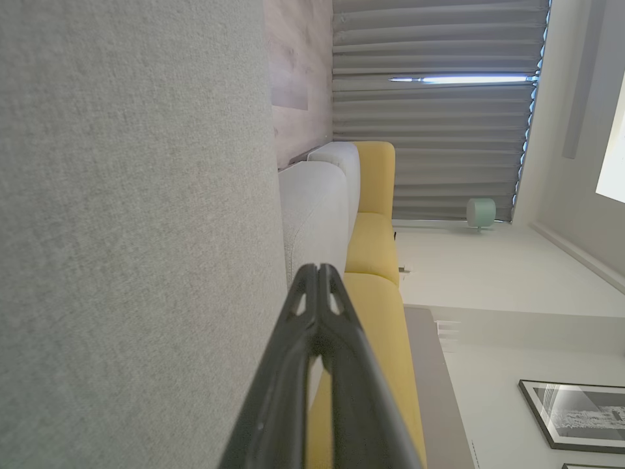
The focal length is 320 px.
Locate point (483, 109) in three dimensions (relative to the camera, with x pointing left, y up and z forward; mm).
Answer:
(-1758, 1291, 3265)

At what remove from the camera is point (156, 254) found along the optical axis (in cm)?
16.0

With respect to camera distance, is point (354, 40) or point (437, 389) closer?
point (437, 389)

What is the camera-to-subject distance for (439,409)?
1249 mm

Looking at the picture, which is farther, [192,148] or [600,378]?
[600,378]

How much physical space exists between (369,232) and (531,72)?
246.3 centimetres

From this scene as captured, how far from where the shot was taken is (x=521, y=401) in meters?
1.569

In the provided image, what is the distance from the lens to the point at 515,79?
3133 millimetres

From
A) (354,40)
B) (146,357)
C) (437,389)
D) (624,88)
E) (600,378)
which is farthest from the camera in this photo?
(354,40)

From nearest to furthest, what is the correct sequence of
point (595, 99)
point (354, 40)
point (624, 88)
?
point (624, 88) → point (595, 99) → point (354, 40)

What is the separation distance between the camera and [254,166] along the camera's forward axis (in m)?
0.293

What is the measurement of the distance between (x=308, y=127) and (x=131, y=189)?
2252 mm

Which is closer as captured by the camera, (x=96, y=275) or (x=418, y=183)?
(x=96, y=275)

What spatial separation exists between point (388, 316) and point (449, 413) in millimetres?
447

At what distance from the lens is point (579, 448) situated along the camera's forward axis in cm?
129.7

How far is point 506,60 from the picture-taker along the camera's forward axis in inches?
122.19

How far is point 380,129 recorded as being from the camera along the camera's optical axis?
3.501m

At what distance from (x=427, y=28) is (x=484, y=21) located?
52.7 centimetres

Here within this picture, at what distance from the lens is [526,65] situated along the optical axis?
10.126 ft

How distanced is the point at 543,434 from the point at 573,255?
1.863m

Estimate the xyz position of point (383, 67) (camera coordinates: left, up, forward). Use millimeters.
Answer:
(-734, 1721, 3310)

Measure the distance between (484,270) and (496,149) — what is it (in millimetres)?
1631

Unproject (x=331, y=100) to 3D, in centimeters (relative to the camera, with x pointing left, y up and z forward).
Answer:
(-20.3, 140.8, 339.4)
